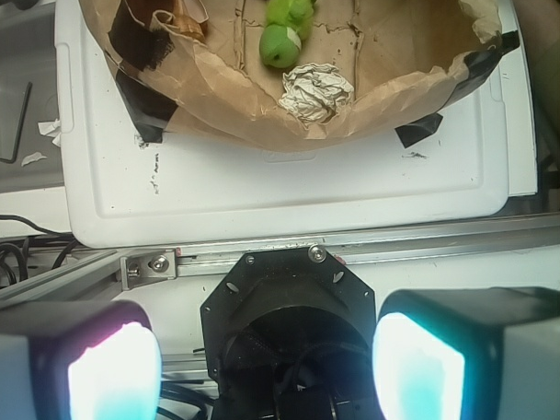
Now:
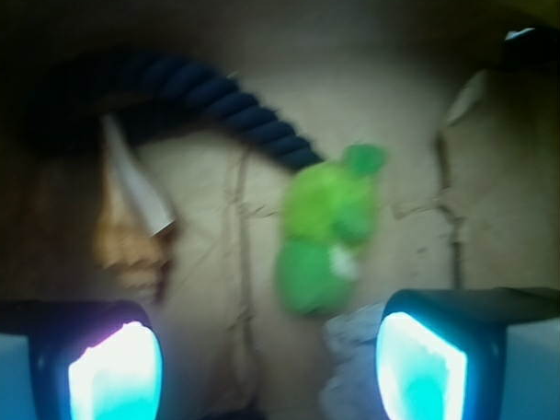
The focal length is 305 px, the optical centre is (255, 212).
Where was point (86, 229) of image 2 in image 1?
hidden
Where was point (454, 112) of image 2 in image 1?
out of view
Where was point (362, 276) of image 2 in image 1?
[306, 60]
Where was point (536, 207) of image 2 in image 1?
[406, 31]
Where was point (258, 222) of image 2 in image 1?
[252, 29]
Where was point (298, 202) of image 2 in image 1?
[273, 5]
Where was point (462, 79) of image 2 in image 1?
out of view
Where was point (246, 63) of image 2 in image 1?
out of view
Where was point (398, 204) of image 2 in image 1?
[328, 23]
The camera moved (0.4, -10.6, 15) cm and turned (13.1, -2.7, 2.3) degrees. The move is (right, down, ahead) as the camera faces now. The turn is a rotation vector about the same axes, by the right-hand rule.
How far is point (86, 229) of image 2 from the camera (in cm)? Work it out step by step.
In image 1: hidden, so can't triangulate
Depth by eye ≈ 15.1 cm
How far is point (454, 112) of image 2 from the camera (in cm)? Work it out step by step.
In image 1: out of view, so can't triangulate
Depth by eye ≈ 13.6 cm
